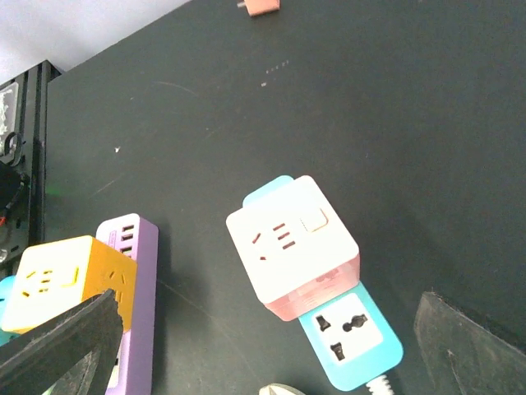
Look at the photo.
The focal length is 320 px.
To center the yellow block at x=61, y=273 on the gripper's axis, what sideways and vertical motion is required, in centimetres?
It's 13.9 cm left and 6.8 cm down.

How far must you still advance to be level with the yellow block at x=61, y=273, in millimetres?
Approx. 98 mm.

